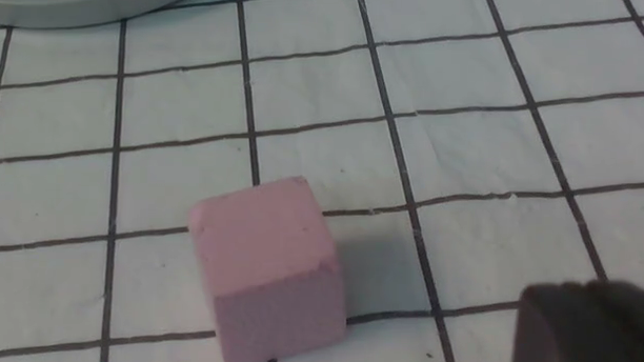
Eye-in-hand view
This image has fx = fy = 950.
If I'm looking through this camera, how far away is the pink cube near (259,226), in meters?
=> approximately 0.255 m
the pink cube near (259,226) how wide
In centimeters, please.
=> approximately 3.5 cm
